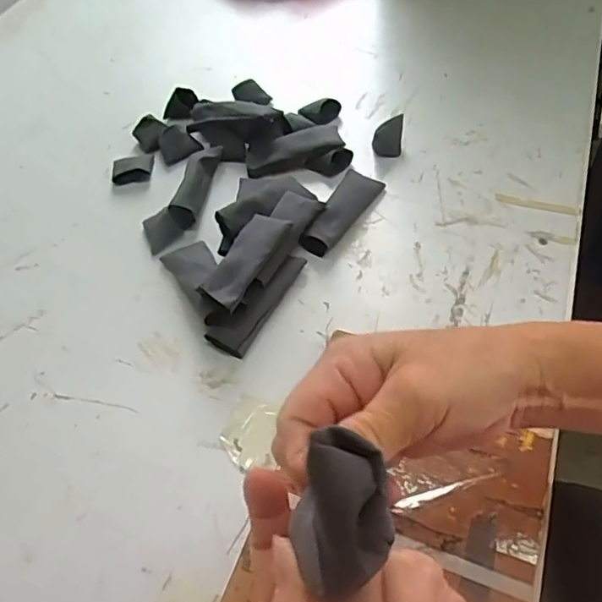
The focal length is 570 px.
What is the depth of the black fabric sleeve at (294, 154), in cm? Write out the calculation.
Endpoints: (245, 165), (341, 138)
Actual size ≈ 10.5 cm
Apparent size = √((341 − 245)² + (165 − 138)²) = 100 px
Distance = focal length × actual size / apparent size = 570 × 10.5 / 100 = 59.9 cm
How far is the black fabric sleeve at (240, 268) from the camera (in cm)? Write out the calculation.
Endpoints: (274, 218), (214, 301)
Actual size ≈ 8.8 cm
Apparent size = √((274 − 214)² + (301 − 218)²) = 102 px
Distance = focal length × actual size / apparent size = 570 × 8.8 / 102 = 49.2 cm
